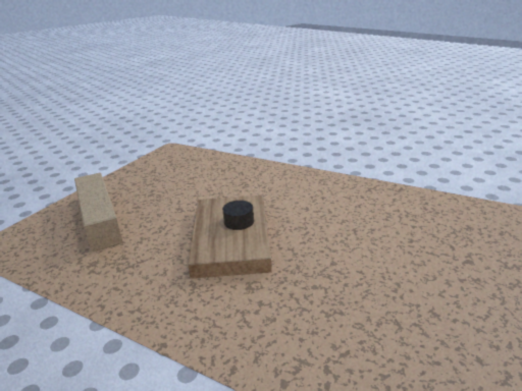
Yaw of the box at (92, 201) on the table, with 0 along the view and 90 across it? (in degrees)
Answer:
Around 24 deg
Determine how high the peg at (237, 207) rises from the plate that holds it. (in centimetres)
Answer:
Around 1.0 cm
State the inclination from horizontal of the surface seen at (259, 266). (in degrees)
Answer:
Around 90 deg
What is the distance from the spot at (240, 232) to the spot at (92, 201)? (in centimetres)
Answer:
Around 10.4 cm
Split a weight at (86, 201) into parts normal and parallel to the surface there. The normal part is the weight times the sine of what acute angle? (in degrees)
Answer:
Around 89 deg
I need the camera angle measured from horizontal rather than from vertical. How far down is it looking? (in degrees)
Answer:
Around 29 deg
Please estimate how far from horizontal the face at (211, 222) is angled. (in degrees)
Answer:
Around 0 deg
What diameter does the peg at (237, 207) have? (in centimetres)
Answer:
Around 1.9 cm
